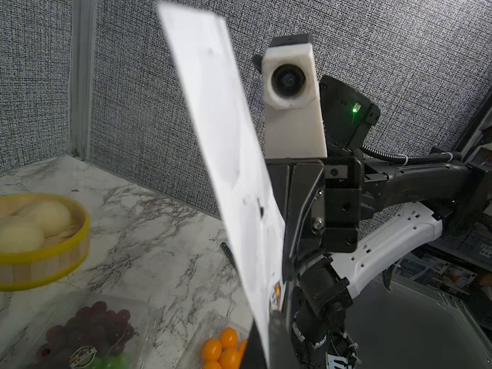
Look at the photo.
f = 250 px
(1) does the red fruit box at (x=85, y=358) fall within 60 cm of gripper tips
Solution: yes
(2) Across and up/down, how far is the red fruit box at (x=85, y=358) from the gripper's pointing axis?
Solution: 19.8 cm left / 19.7 cm down
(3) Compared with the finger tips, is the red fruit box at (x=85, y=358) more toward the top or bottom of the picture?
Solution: bottom
